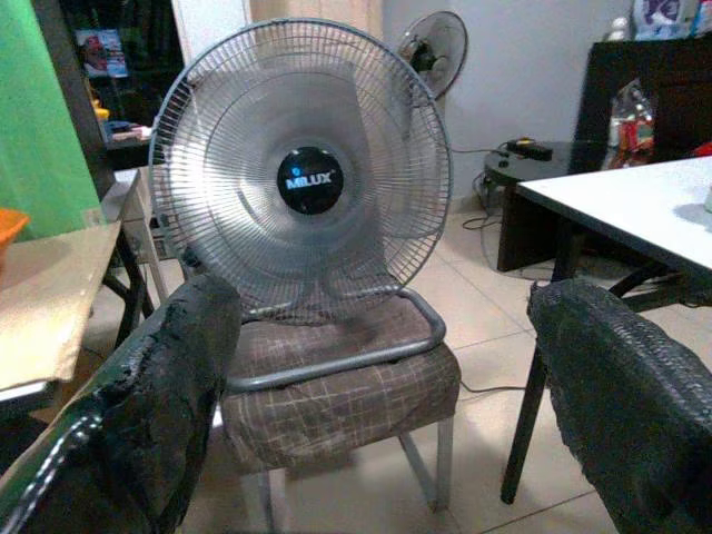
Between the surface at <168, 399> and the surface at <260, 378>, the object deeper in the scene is the surface at <260, 378>.
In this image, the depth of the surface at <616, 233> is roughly 48.9 centimeters.
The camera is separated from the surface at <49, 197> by 55.5 centimeters.
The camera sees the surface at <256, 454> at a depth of 68.2 centimeters.
